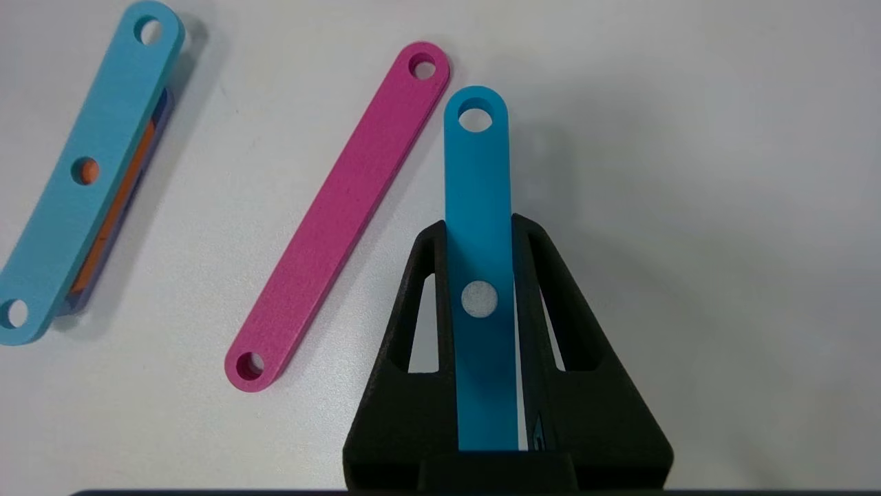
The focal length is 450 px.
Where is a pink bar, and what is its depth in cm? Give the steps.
Pixel: (408, 95)
Edge pixels: (239, 389), (435, 46)
Apparent span = √((435 - 239)² + (389 - 46)²) = 395 px
Real span ≈ 12.7 cm
Distance = focal length × real span / apparent span = 450 × 12.7 / 395 = 14.5 cm
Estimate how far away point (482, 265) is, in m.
0.12
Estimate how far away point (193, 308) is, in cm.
15.2
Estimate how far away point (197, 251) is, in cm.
15.3
